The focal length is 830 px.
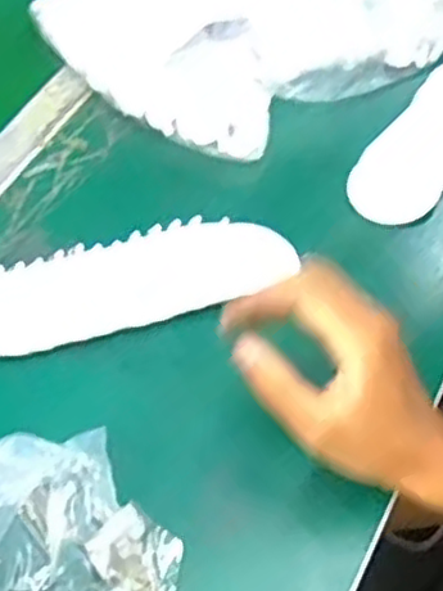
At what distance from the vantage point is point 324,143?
24.95 inches

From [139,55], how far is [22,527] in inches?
15.37

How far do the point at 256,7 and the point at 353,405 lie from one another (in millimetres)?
385

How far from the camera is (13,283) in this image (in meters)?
0.530

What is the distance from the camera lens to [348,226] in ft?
1.922

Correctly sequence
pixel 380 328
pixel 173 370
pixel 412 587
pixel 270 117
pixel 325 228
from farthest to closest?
pixel 412 587 → pixel 270 117 → pixel 325 228 → pixel 173 370 → pixel 380 328

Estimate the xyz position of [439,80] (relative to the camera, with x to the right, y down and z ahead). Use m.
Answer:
(0.166, -0.161, 0.652)

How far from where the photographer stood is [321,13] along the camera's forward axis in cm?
67.2

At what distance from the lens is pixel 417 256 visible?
57.5 centimetres

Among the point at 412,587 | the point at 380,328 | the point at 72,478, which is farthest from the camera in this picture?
the point at 412,587

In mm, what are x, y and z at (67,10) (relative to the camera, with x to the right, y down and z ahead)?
(-125, -228, 718)

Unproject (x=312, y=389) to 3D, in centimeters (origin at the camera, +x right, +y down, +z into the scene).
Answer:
(4.5, 4.6, 40.1)

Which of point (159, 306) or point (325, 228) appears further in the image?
point (325, 228)

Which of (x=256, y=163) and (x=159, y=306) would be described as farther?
(x=256, y=163)

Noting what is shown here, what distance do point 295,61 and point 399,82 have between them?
0.274 ft

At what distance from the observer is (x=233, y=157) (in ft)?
2.051

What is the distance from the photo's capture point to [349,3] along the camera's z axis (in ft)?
2.217

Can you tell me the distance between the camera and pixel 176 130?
644mm

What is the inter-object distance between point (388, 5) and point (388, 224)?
0.201 meters

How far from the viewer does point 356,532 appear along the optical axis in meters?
0.432

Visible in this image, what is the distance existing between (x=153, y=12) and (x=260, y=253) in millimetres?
253

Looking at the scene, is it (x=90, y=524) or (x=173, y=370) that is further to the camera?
(x=173, y=370)

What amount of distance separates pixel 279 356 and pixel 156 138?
0.288 meters
